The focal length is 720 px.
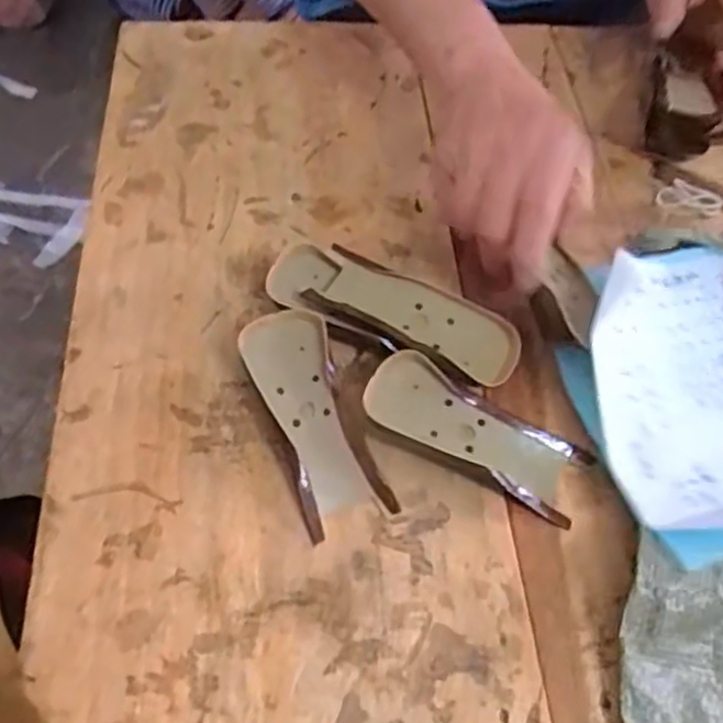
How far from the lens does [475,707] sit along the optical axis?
1.060ft

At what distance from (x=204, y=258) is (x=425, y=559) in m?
0.223

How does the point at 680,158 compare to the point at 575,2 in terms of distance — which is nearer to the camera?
the point at 680,158

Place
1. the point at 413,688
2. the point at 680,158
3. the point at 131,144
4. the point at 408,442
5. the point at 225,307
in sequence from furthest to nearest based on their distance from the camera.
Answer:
the point at 680,158 > the point at 131,144 > the point at 225,307 > the point at 408,442 > the point at 413,688

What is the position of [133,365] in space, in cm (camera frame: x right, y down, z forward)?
(-12.6, 0.2, 39.8)

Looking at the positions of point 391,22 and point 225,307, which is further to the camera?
point 391,22

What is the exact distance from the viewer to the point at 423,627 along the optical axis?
1.118 ft

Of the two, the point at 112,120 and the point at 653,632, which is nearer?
the point at 653,632

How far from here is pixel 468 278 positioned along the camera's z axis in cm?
44.2

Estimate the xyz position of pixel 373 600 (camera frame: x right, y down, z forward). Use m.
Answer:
(0.006, 0.114, 0.343)

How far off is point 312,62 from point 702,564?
0.439m

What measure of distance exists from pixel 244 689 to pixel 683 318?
32.3cm

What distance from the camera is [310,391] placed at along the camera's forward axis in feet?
1.267

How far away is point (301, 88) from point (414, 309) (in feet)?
0.751

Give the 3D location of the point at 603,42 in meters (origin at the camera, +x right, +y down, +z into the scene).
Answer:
(0.202, -0.267, 0.600)

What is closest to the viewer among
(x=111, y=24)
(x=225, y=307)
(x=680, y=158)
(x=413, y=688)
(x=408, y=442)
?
(x=413, y=688)

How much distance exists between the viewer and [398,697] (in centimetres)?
32.3

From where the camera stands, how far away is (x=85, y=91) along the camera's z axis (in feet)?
4.847

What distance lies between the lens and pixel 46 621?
327 millimetres

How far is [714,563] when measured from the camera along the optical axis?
330mm

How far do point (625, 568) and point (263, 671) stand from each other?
185mm

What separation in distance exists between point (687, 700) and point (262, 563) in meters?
0.206

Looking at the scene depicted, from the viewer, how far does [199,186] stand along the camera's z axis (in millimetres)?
472
